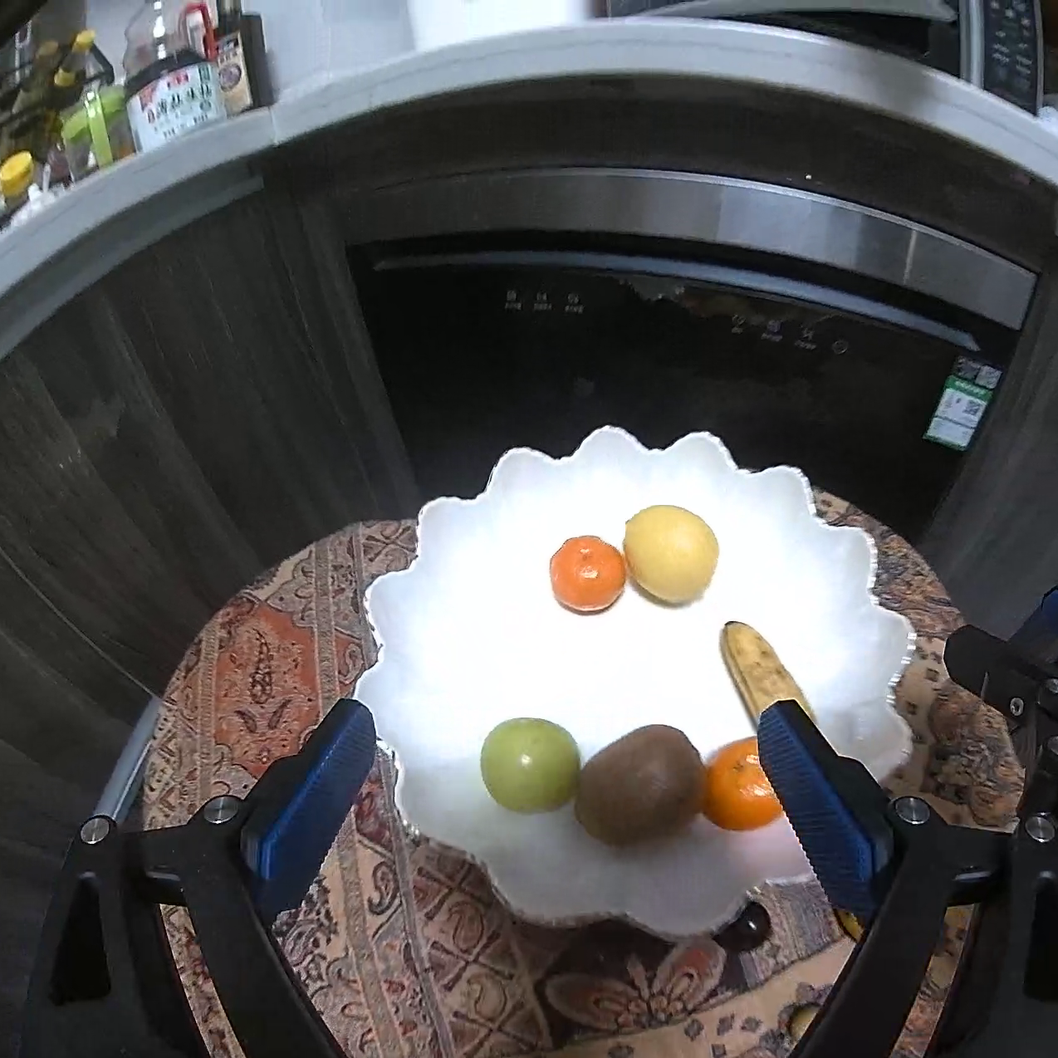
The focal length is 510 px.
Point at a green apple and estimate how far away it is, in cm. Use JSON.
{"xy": [529, 765], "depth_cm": 22.1}
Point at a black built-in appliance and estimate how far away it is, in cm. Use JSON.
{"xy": [656, 350], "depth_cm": 40.0}
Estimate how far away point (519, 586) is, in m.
0.320
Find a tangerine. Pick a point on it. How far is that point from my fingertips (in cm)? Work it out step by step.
Where the fingertips would meet: pixel (564, 697), depth ≈ 13.1 cm
Tangerine: pixel (587, 574), depth ≈ 30.0 cm
Ahead = object depth - fingertip depth = 30.0 - 13.1 = 16.9 cm
Right of the fingertips ≈ 1.3 cm
Down from the fingertips ≈ -2.9 cm
Distance = sqrt(ahead^2 + right^2 + down^2) = sqrt(16.9^2 + 1.3^2 + (-2.9)^2) = 17.2 cm
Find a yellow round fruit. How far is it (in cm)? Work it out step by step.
Location: (670, 553)
Edges: (671, 505), (671, 605)
Apparent size = 605 - 505 = 100 px
Actual size ≈ 6.1 cm
Depth = focal length * actual size / apparent size = 510 * 6.1 / 100 = 31.1 cm
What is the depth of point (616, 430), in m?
0.326
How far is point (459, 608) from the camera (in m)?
0.298
